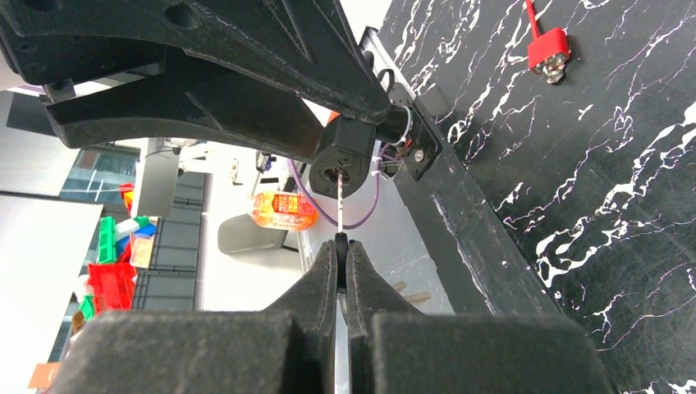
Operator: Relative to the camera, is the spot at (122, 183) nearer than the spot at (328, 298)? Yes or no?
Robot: no
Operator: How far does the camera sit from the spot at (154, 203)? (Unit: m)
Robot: about 0.99 meters
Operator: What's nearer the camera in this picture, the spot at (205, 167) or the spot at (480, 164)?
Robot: the spot at (480, 164)
